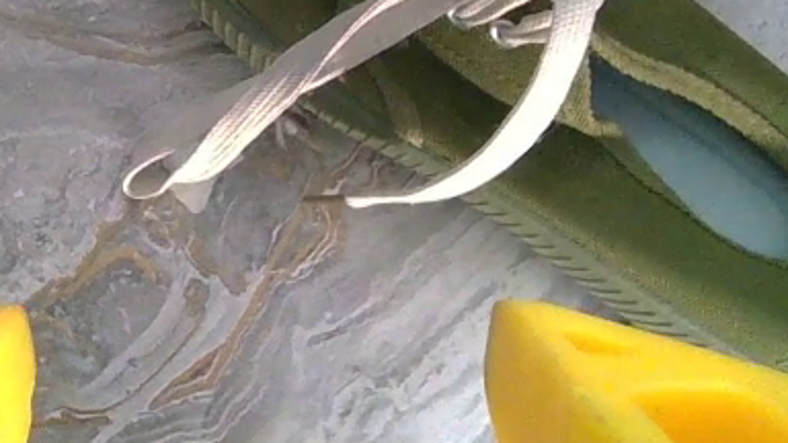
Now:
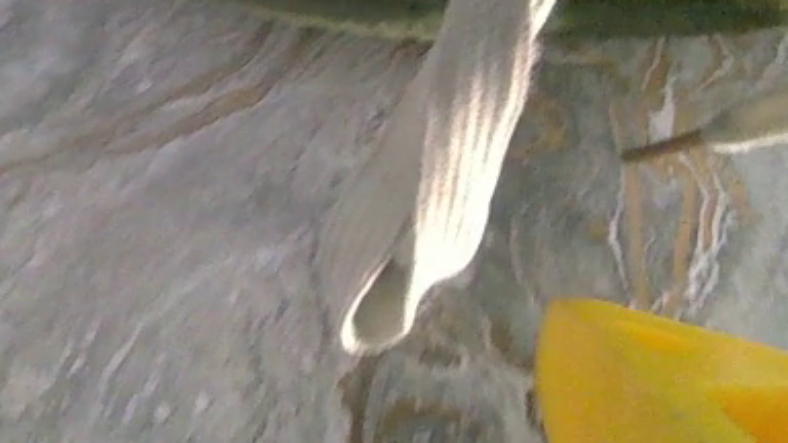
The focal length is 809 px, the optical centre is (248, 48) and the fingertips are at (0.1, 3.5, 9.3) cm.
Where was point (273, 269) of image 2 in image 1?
[103, 150]
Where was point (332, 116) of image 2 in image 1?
[181, 96]
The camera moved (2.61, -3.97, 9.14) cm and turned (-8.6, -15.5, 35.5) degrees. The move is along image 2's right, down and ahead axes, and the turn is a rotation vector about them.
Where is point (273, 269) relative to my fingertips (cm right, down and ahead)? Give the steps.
In image 1: (103, 150)
Lens distortion: small
With the camera's turn undone = (103, 150) rotated by (8.6, 15.5, -35.5) degrees = (359, 33)
Disparity in y = 33 − 269 = -236 px
Pixels from centre = 33 − 48 = -15 px
Depth = (focal length × move down − pixels from centre × move ahead) / disparity = (809 × (-3.97) − (-15) × 9.14) / (-236) = (-3211.73 − (-137.1)) / (-236) = -3074.63 / (-236) = 13.0 cm
Right of the camera = (x − centre x) × depth / focal length = (273 − 248) × 13.0 / 809 = 0.4 cm
Down from the camera = (y − centre y) × depth / focal length = (269 − 48) × 13.0 / 809 = 3.6 cm
From the fingertips = (right, down, depth) − fingertips = (0.4, 3.6, 13.0) − (0.1, 3.5, 9.3) = (0.3, 0.1, 3.7) cm
Between the fingers? no
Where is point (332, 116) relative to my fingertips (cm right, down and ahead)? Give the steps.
In image 1: (181, 96)
Lens distortion: small
With the camera's turn undone = (181, 96) rotated by (8.6, 15.5, -35.5) degrees = (392, -55)
Disparity in y = -55 − 116 = -171 px
Pixels from centre = -55 − 48 = -103 px
Depth = (focal length × move down − pixels from centre × move ahead) / disparity = (809 × (-3.97) − (-103) × 9.14) / (-171) = (-3211.73 − (-941.42)) / (-171) = -2270.31 / (-171) = 13.3 cm
Right of the camera = (x − centre x) × depth / focal length = (332 − 248) × 13.3 / 809 = 1.4 cm
Down from the camera = (y − centre y) × depth / focal length = (116 − 48) × 13.3 / 809 = 1.1 cm
From the fingertips = (right, down, depth) − fingertips = (1.4, 1.1, 13.3) − (0.1, 3.5, 9.3) = (1.3, -2.4, 4.0) cm
Between the fingers? no
